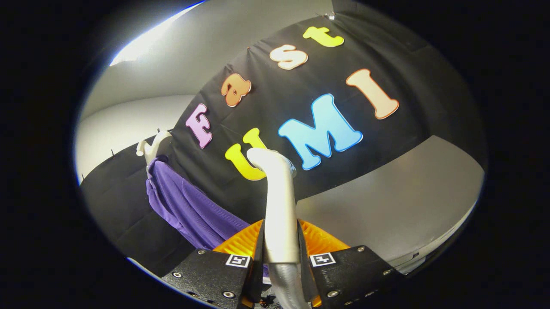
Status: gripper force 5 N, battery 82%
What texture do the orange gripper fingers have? ribbed
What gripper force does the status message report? 5 N
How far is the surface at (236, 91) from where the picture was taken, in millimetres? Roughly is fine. 754 mm
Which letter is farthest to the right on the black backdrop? I
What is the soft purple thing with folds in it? a piece of fabric
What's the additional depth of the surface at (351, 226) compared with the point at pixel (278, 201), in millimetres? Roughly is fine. 133 mm
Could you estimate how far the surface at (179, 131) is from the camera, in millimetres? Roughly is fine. 1005 mm
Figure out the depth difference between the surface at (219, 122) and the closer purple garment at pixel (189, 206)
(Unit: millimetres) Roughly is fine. 573 mm
